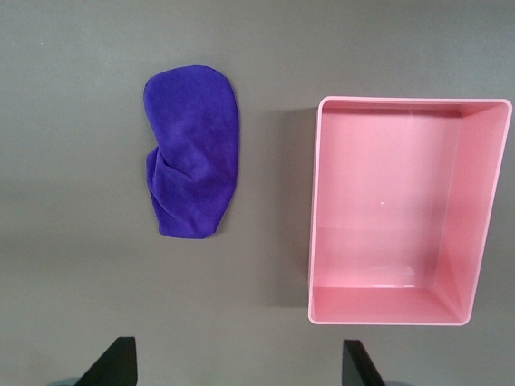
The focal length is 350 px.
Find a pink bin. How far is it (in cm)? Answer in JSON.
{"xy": [407, 167], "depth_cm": 54.8}
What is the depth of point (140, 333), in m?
0.65
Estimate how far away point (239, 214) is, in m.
0.58
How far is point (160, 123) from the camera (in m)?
0.51
